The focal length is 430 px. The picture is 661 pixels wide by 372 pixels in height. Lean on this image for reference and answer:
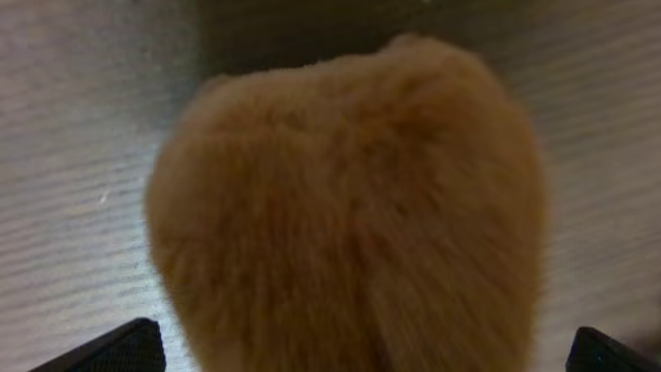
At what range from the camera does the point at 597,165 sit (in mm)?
136

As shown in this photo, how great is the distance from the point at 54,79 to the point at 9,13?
0.060ft

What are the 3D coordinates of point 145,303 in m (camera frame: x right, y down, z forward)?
(-0.064, 0.041, 0.151)

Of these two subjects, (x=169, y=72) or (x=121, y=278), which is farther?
(x=121, y=278)

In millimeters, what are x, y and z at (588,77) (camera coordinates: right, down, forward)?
(80, -33, 126)

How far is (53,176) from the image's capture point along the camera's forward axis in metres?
0.136

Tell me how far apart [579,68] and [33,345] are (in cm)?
20.7

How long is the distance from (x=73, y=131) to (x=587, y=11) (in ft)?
0.509

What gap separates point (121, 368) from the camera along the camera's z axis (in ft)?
0.270

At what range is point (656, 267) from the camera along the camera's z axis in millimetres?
149

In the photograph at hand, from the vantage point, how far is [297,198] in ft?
0.257

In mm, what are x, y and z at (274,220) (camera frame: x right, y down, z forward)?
(-10, 6, 78)

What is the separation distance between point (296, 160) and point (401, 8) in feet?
0.216

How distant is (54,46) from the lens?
0.124m

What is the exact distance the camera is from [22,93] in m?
0.128

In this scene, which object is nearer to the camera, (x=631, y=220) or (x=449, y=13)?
(x=449, y=13)

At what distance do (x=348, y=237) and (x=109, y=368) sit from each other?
5.0 cm

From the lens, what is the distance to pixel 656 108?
0.425 feet

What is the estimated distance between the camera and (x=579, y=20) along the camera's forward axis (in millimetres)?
121

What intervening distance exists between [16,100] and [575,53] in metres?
0.164
